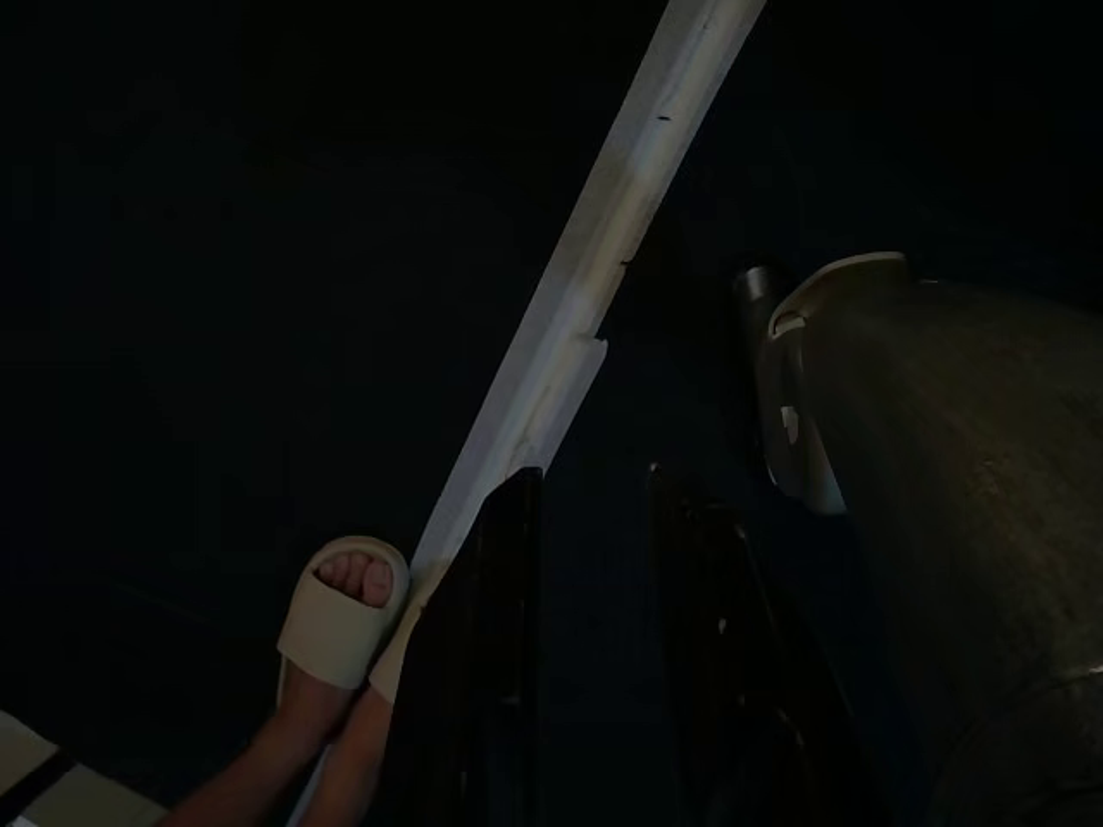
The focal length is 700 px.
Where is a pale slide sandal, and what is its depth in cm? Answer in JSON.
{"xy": [342, 617], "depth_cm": 68.0}
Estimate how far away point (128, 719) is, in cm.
79.5
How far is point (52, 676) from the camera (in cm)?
80.1
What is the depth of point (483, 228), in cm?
60.7
